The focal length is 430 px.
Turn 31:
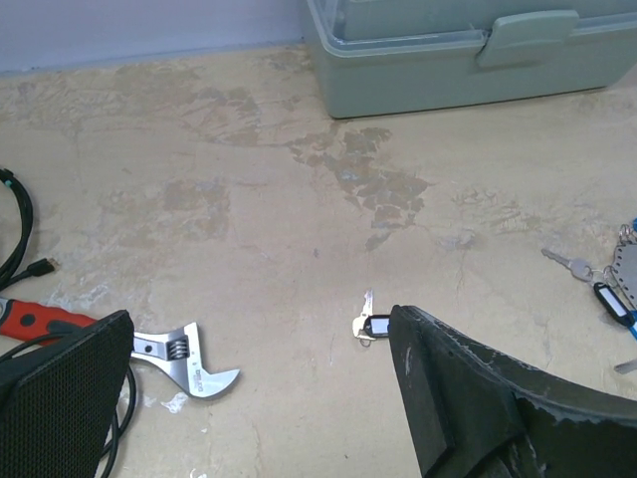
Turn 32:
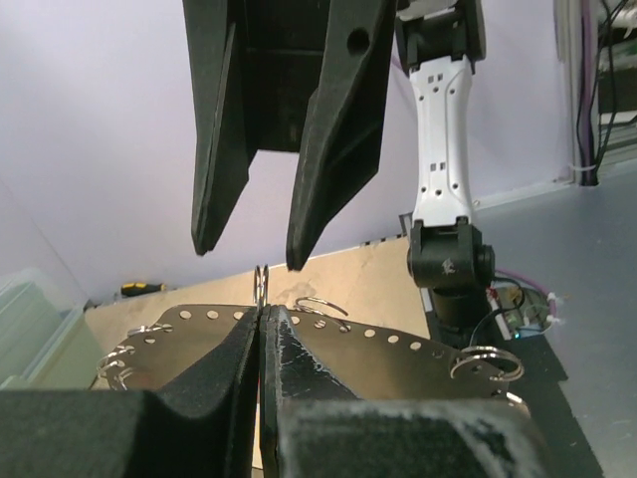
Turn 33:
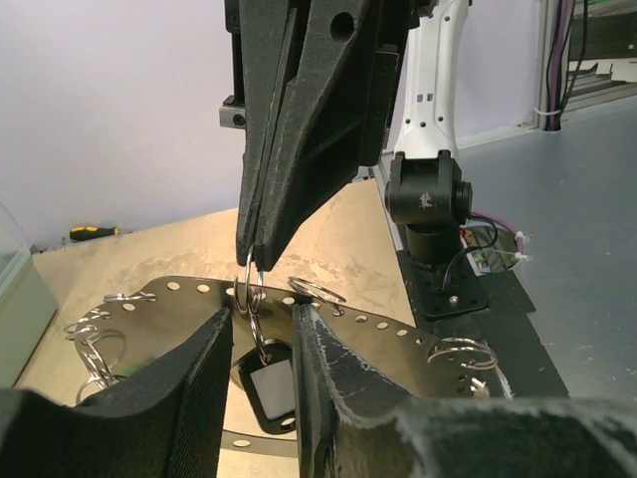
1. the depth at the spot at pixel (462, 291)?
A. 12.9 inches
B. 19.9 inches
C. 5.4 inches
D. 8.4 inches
B.
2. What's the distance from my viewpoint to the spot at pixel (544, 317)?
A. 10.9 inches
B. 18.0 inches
B.
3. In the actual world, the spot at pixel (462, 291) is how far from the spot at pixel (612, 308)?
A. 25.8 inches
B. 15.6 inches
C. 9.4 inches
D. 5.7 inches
D.
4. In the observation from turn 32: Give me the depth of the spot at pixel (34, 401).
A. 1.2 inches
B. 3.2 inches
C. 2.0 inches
A.
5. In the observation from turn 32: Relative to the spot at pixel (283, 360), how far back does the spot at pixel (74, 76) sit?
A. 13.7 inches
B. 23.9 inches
B.
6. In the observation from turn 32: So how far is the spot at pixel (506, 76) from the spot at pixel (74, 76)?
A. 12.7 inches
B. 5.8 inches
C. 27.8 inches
C.
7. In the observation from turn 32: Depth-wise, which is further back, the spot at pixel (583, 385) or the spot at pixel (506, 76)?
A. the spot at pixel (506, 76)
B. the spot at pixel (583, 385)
A.
